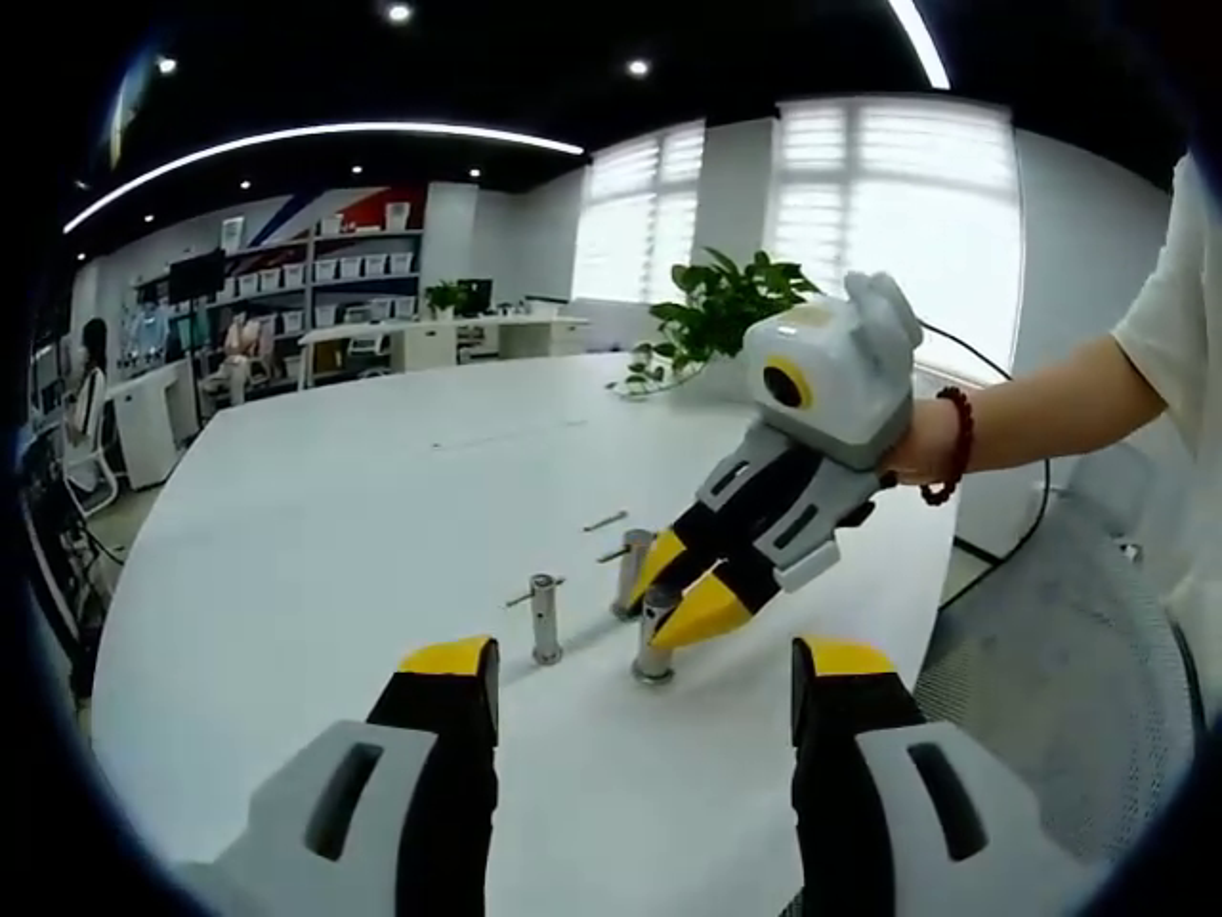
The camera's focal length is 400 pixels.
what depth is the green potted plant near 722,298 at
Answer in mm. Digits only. 842
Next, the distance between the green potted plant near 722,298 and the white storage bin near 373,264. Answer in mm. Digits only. 4830
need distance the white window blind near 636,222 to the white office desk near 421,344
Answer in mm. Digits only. 2214
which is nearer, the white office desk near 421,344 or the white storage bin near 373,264 white office desk
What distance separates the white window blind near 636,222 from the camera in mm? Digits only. 3269
